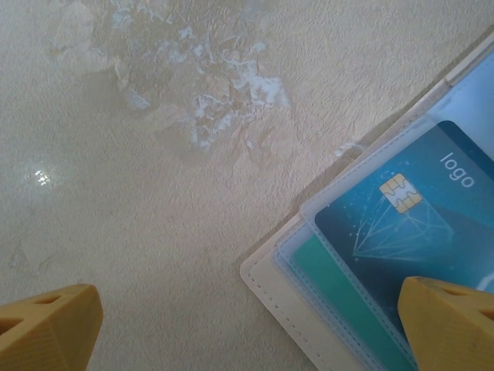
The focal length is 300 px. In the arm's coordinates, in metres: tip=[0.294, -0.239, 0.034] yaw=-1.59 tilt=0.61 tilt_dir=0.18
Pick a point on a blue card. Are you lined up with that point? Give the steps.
Blue card: at (401, 224)
Spot straight below the gripper: (252, 283)
Offset right in the picture ≈ 0.051 m
Offset up in the picture ≈ 0.021 m
Picture right, in the arm's axes = (cos(yaw), sin(yaw)) = (cos(-1.59), sin(-1.59)) = (-0.019, -1.000)
Picture up, in the arm's axes = (-sin(yaw), cos(yaw)) = (1.000, -0.019)
Move = offset right × picture right + offset up × picture up = 0.051 × (-0.019, -1.000) + 0.021 × (1.000, -0.019) = (0.020, -0.051) m
Goal = tip + move = (0.294, -0.239) + (0.020, -0.051) = (0.314, -0.290) m
Distance to move = √(0.020² + (-0.051)²) = 0.055 m
Lined up (within 0.02 m)? 0.055 ≥ 0.02, so no
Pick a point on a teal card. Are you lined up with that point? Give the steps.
Teal card: at (340, 297)
Spot straight below the gripper: (252, 283)
Offset right in the picture ≈ 0.031 m
Offset up in the picture ≈ -0.003 m
Picture right, in the arm's axes = (cos(yaw), sin(yaw)) = (cos(-1.59), sin(-1.59)) = (-0.019, -1.000)
Picture up, in the arm's axes = (-sin(yaw), cos(yaw)) = (1.000, -0.019)
Move = offset right × picture right + offset up × picture up = 0.031 × (-0.019, -1.000) + (-0.003) × (1.000, -0.019) = (-0.004, -0.031) m
Goal = tip + move = (0.294, -0.239) + (-0.004, -0.031) = (0.290, -0.270) m
Distance to move = √((-0.004)² + (-0.031)²) = 0.031 m
Lined up (within 0.02 m)? 0.031 ≥ 0.02, so no
